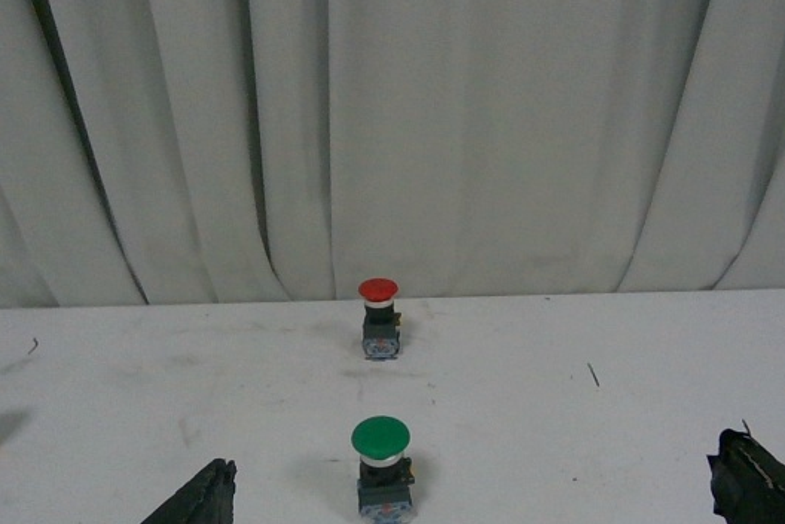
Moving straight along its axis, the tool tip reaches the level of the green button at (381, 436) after 21.8 centimetres.
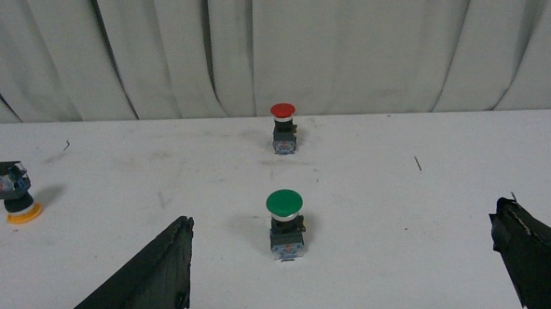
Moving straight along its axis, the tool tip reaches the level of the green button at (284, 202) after 21.8 centimetres.
